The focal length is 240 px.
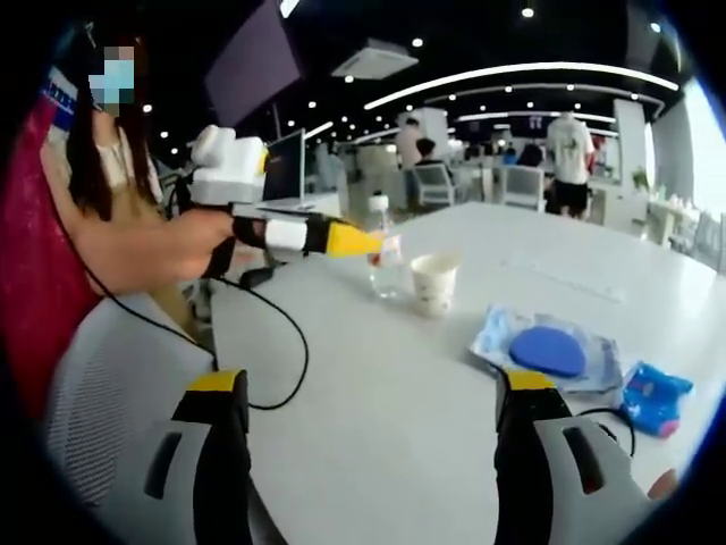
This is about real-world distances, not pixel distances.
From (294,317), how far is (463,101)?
5.953 m

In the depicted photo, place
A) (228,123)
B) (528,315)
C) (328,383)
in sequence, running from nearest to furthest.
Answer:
(328,383)
(528,315)
(228,123)

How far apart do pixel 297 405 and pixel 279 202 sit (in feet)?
2.190

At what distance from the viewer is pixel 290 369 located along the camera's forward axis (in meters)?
0.297

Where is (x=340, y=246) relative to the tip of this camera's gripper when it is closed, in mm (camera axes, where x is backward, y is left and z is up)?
(-76, 34, 73)

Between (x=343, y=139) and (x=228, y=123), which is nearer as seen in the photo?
(x=228, y=123)

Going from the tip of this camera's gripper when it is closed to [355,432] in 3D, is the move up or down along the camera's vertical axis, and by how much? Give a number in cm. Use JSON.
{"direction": "down", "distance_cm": 11.2}

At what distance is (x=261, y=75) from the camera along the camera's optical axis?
0.521m

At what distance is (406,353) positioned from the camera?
0.301 meters

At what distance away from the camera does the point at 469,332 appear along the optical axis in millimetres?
316

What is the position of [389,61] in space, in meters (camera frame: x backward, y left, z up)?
(-2.365, -0.295, 2.782)

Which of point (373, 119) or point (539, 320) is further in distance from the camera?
point (373, 119)

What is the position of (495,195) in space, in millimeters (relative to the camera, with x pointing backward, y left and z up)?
(-3282, -1992, 1125)

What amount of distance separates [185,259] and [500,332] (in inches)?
14.78

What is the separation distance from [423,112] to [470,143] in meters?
2.118

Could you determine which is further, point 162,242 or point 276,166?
point 276,166

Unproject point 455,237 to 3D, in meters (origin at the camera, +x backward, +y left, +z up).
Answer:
(-0.672, -0.257, 0.088)

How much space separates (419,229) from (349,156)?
15.696 ft

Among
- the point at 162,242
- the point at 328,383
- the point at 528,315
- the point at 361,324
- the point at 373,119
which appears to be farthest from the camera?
the point at 373,119

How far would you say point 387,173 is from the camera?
15.870 ft

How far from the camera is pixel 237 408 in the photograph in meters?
0.075

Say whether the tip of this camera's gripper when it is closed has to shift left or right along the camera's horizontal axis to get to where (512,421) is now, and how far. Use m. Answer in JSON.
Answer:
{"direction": "right", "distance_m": 0.041}

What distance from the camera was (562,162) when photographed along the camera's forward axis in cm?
167.8

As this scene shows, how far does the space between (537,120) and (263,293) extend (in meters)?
3.341

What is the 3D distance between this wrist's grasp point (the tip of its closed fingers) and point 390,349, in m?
0.196

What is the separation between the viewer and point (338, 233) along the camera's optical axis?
20.0 centimetres

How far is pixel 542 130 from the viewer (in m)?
2.023
